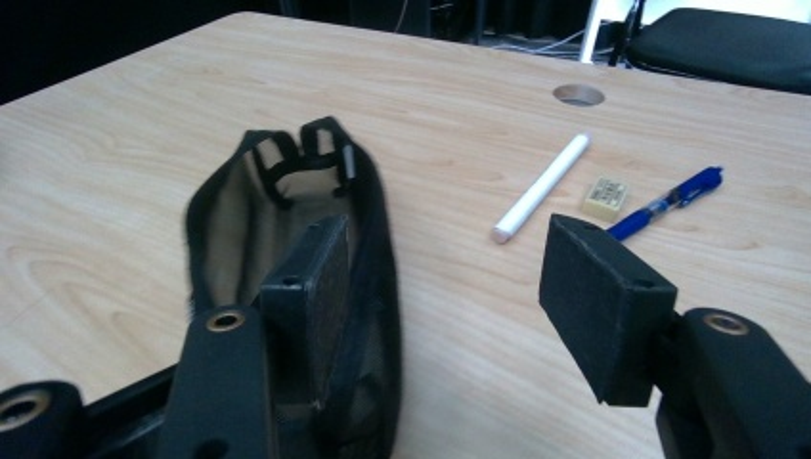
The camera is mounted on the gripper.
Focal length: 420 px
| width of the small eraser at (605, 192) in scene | 2.0 cm |
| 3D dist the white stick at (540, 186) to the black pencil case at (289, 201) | 18.1 cm |
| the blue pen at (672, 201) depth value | 28.1 cm |
